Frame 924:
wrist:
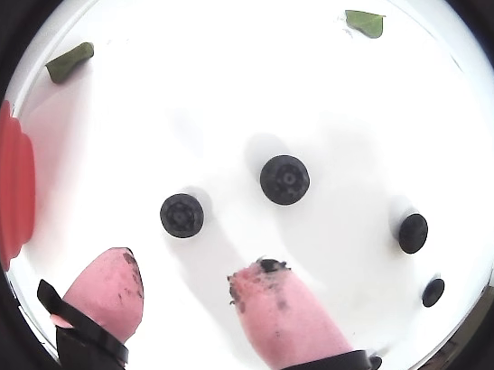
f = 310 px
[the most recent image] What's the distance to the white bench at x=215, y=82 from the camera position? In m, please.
0.12 metres.
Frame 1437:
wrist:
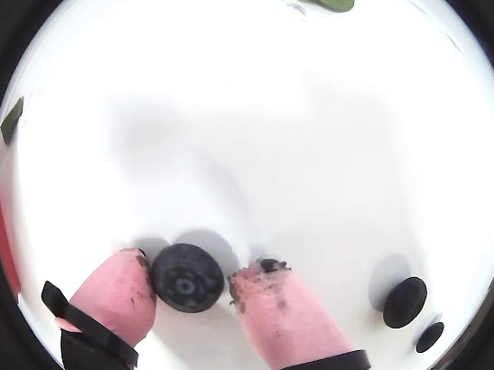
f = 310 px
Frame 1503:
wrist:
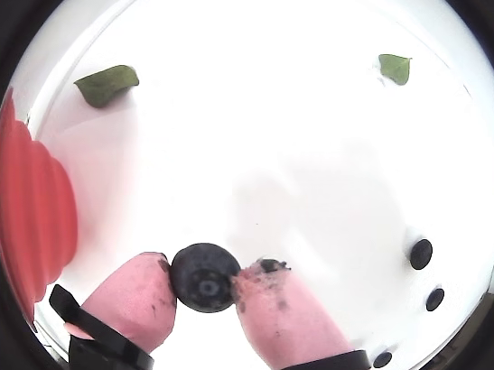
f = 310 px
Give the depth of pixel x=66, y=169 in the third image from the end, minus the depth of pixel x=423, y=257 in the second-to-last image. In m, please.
-0.03 metres.
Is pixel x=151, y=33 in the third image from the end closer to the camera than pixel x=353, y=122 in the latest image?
Yes.
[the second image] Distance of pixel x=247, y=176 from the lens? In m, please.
0.12 metres.
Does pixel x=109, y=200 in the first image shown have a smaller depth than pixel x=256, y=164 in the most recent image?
Yes.
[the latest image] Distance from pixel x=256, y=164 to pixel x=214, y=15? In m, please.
0.06 metres.
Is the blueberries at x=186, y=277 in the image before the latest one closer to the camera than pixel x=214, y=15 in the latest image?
Yes.
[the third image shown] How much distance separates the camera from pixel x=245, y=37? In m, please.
0.14 metres.
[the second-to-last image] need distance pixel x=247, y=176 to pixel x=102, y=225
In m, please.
0.06 metres.
